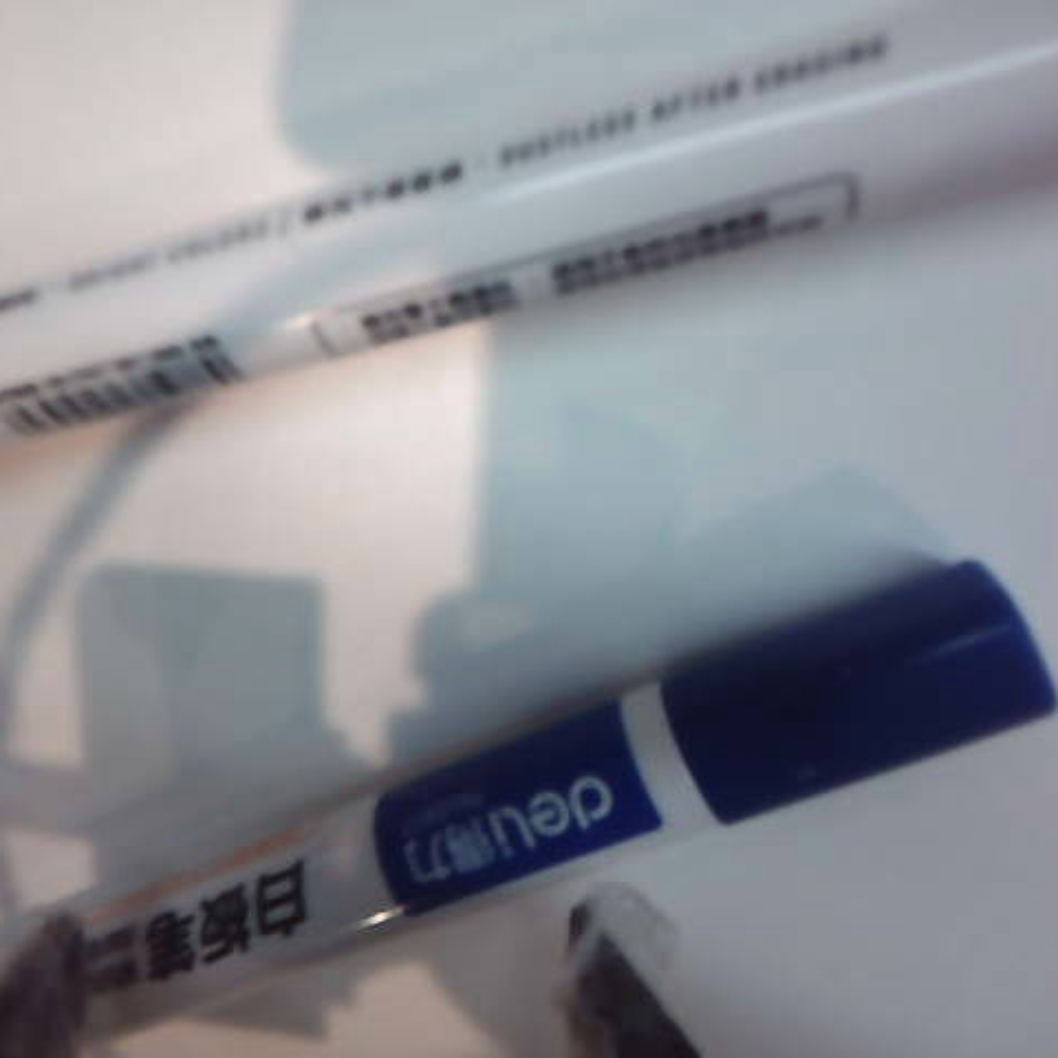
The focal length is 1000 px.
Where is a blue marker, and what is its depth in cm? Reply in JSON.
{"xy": [878, 684], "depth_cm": 8.9}
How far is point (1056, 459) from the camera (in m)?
0.092
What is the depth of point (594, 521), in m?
0.101
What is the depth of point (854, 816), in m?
0.107
